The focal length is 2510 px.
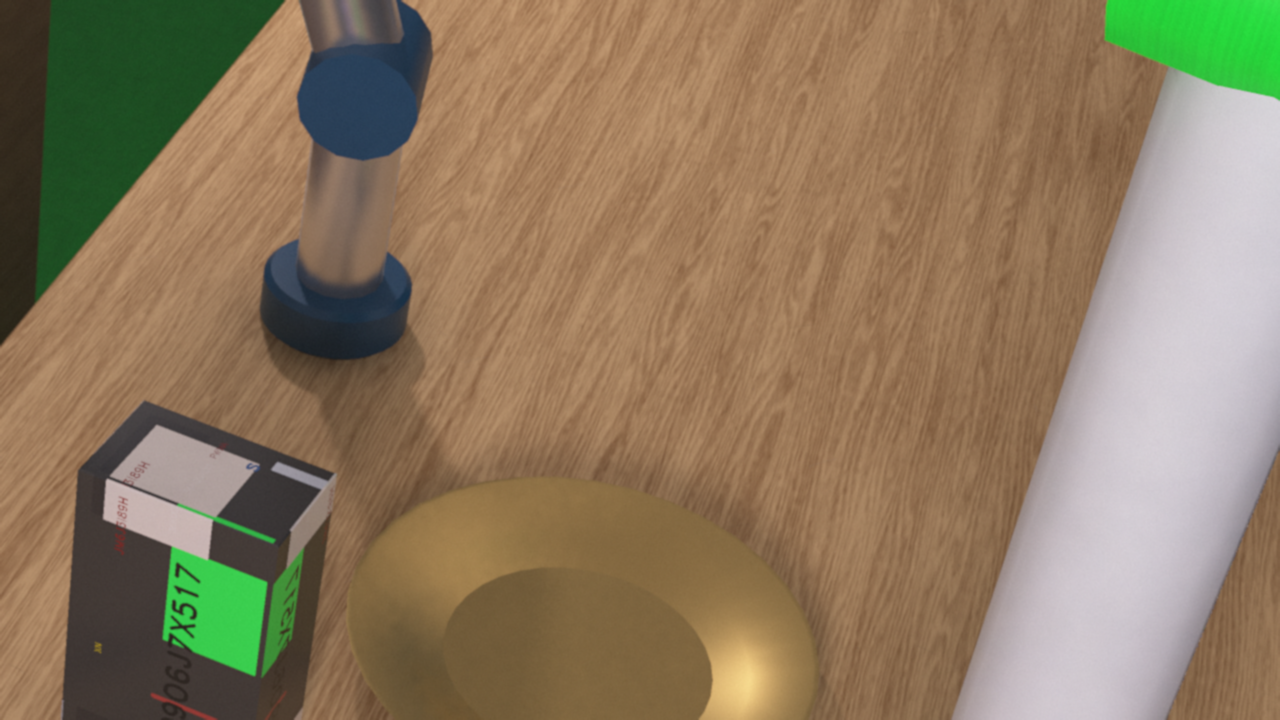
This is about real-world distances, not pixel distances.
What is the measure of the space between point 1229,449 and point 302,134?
994 millimetres

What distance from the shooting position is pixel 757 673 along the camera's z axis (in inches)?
52.95

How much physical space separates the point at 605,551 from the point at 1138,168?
2.120 ft

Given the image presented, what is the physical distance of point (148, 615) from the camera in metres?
1.171

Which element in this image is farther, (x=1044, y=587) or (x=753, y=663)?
(x=753, y=663)

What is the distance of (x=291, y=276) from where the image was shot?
1517 mm

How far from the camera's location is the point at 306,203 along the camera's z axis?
4.878ft

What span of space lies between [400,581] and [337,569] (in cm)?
4.3

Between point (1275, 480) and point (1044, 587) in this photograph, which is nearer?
point (1044, 587)

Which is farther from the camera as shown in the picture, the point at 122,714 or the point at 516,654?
the point at 516,654

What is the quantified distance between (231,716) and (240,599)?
0.074m

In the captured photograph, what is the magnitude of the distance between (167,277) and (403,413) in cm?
18.5

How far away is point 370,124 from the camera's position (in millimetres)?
1423

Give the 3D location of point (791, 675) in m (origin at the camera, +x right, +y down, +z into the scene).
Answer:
(0.081, 0.168, 1.337)

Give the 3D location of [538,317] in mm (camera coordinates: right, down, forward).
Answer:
(-64, -27, 1591)

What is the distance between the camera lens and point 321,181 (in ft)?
4.811

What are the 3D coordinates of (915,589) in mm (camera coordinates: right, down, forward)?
(158, 132, 1444)

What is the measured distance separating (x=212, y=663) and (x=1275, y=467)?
0.750 m

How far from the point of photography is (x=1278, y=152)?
75.4 cm

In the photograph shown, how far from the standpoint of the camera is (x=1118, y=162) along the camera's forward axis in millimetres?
1891

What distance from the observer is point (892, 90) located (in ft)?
6.285

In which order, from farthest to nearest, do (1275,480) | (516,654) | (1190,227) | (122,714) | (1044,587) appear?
(1275,480) → (516,654) → (122,714) → (1044,587) → (1190,227)

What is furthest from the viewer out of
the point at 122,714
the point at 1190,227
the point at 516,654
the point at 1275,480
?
the point at 1275,480
